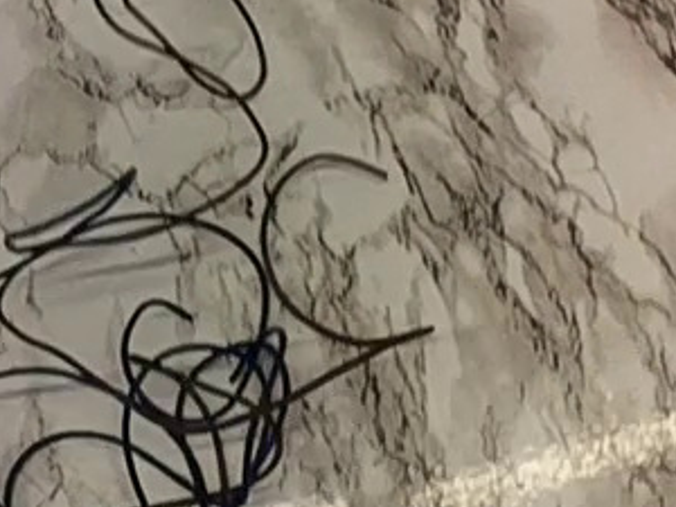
> Camera distance of point 70,454?
~208 mm.
> Taking 100 mm as the threshold, is point 451,411 beyond it from the camera? True or false?
True.
> In this picture, how far from the camera is point 413,217?
~226 mm.
> Say the depth of point 39,442.
~207 mm.
> Quick one: depth of point 458,147?
~232 mm.
